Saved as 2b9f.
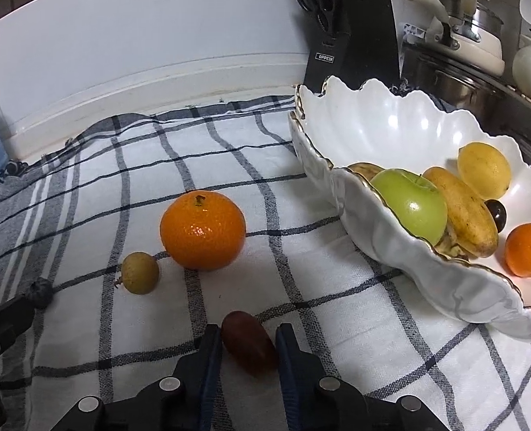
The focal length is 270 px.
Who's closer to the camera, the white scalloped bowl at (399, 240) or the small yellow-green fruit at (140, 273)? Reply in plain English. Looking at the white scalloped bowl at (399, 240) and the small yellow-green fruit at (140, 273), what sits nearer the lens is the white scalloped bowl.
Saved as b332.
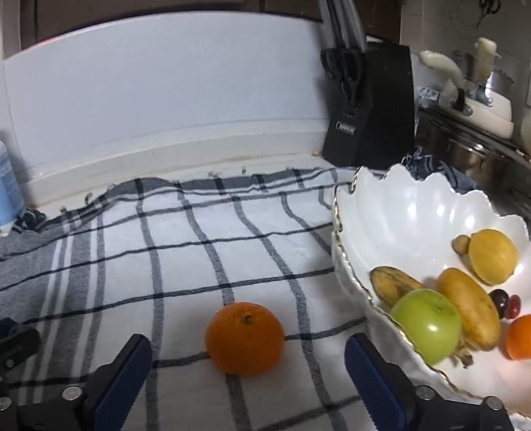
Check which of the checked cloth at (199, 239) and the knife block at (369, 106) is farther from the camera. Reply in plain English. Between the checked cloth at (199, 239) and the knife block at (369, 106), the greater distance from the camera belongs to the knife block.
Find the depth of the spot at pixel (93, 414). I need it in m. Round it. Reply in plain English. The spot at pixel (93, 414) appears at a camera distance of 0.05 m.
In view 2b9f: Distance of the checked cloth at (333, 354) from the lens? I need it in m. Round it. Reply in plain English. The depth of the checked cloth at (333, 354) is 0.12 m.
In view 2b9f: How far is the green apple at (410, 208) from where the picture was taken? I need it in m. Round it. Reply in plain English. The depth at the green apple at (410, 208) is 0.12 m.
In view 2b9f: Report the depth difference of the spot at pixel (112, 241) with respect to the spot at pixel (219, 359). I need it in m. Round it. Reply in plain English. The depth gap between the spot at pixel (219, 359) and the farther spot at pixel (112, 241) is 0.07 m.
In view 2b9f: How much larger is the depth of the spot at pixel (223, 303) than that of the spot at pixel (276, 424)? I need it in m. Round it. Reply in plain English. From the camera, the spot at pixel (223, 303) is more distant than the spot at pixel (276, 424) by 0.05 m.
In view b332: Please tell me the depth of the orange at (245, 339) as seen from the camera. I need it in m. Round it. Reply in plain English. From where the picture was taken, the orange at (245, 339) is about 0.14 m away.
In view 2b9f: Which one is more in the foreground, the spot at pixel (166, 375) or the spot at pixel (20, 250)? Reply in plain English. Of the spot at pixel (166, 375) and the spot at pixel (20, 250), the lower depth value goes to the spot at pixel (166, 375).
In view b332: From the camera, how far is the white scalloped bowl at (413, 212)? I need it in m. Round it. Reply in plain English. The white scalloped bowl at (413, 212) sits 0.27 m from the camera.
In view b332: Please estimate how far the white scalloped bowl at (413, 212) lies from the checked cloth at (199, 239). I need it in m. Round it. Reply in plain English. The checked cloth at (199, 239) lies at a distance from the white scalloped bowl at (413, 212) of about 0.23 m.
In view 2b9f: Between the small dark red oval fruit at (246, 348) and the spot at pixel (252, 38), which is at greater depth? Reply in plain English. Comparing how far the small dark red oval fruit at (246, 348) and the spot at pixel (252, 38) are from the camera, the farther is the spot at pixel (252, 38).
